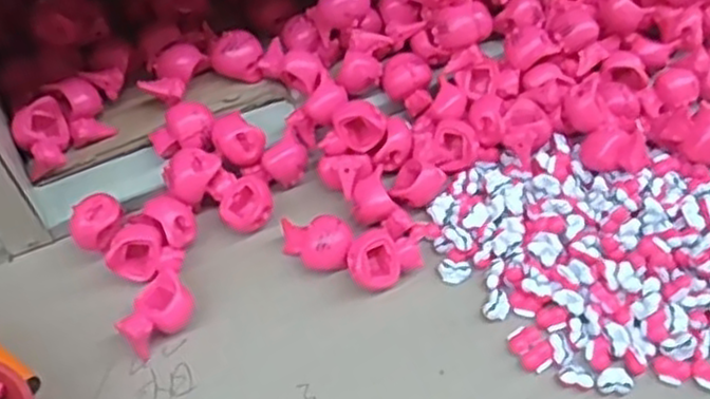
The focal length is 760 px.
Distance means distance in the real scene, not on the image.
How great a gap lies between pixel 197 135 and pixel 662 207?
0.217 meters

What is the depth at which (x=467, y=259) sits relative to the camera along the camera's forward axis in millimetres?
352

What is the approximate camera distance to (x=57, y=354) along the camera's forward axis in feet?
1.083

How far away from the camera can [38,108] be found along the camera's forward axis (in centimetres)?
35.6

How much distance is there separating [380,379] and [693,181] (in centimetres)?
17.6

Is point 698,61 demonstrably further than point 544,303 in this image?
Yes

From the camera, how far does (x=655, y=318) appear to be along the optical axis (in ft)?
1.074

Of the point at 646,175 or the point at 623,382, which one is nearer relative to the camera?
the point at 623,382

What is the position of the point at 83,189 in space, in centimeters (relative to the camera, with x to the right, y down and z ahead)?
(-12.9, -0.5, 36.2)

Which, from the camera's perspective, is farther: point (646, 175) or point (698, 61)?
point (698, 61)

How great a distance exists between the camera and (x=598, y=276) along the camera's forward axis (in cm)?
33.5

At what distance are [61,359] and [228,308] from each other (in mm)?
74

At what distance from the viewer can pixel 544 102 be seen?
0.377 metres

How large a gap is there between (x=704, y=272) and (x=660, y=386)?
53 millimetres

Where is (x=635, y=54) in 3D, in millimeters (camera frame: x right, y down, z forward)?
(149, -77, 403)

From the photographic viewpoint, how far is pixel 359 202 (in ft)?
1.155

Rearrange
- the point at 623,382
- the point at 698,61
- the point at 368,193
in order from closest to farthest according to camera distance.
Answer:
the point at 623,382 < the point at 368,193 < the point at 698,61

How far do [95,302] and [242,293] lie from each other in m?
0.067

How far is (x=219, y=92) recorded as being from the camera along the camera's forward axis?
385mm

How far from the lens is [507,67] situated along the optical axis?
393 millimetres

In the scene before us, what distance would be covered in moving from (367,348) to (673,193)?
157mm

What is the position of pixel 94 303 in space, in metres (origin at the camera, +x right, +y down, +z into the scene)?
(-0.119, 0.047, 0.345)

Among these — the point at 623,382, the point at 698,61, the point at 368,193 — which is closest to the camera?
the point at 623,382
